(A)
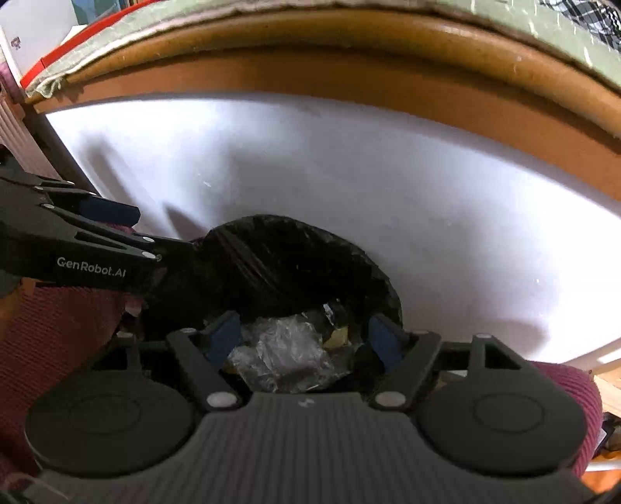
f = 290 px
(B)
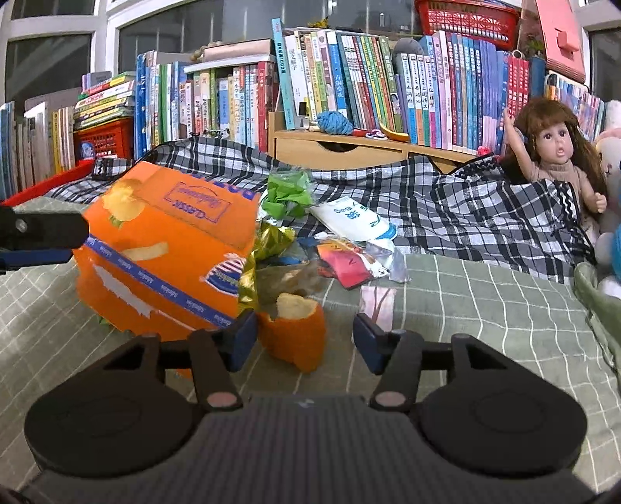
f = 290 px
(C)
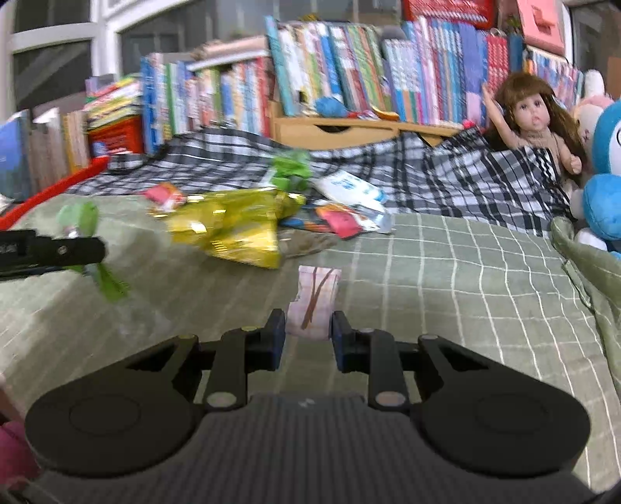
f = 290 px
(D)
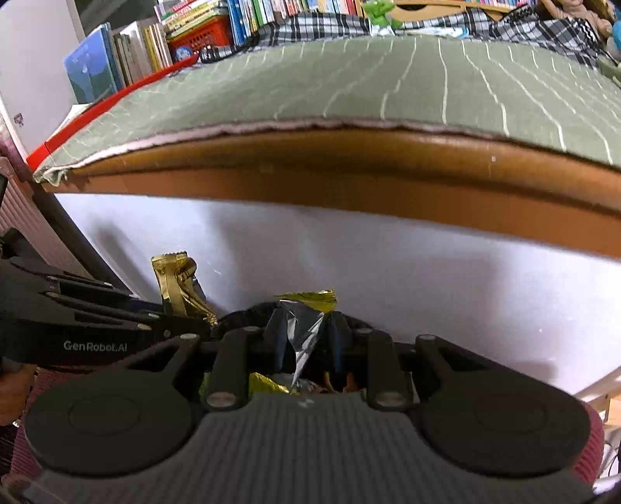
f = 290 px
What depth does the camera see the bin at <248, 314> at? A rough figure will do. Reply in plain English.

About 38 centimeters.

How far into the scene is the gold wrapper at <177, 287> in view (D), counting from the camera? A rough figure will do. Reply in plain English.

20 centimeters or so.

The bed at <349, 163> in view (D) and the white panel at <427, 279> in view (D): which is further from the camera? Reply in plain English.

The more distant is the white panel.

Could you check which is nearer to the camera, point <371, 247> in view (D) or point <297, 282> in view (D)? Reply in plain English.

Point <371, 247> in view (D), it seems.

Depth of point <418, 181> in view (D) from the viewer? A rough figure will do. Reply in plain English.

Point <418, 181> in view (D) sits about 15 centimeters away.

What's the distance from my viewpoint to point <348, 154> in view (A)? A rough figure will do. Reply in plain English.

Looks like 24 centimeters.

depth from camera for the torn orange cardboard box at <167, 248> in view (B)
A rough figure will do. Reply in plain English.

16 centimeters.

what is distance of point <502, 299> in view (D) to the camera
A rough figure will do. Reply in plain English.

Roughly 22 centimeters from the viewpoint.

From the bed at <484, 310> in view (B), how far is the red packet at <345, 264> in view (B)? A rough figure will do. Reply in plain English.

Close to 13 centimeters.

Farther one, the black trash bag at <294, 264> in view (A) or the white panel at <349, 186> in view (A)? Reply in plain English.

It's the black trash bag.

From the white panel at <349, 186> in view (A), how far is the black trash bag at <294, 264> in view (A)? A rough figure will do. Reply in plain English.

About 16 centimeters, straight-line.

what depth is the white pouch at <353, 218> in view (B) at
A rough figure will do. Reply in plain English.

Depth: 35 centimeters.

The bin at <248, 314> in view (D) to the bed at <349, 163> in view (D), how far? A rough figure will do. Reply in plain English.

~29 centimeters

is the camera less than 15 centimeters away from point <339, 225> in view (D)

No.

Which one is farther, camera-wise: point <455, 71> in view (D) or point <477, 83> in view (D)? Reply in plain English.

Point <455, 71> in view (D), by depth.

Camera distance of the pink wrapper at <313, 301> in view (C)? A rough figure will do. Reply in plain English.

It's about 14 centimeters away.

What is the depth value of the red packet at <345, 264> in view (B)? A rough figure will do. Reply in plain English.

Its depth is about 24 centimeters.

